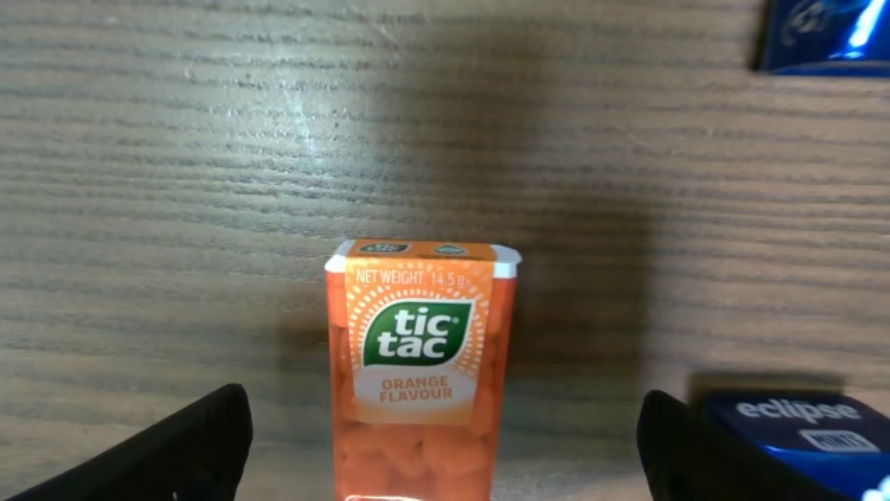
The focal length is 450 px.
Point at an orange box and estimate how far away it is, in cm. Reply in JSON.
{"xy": [419, 292], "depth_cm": 8.5}
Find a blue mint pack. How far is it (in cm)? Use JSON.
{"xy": [826, 34], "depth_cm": 8.4}
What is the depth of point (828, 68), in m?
0.091
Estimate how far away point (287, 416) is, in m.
0.112
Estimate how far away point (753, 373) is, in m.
0.115
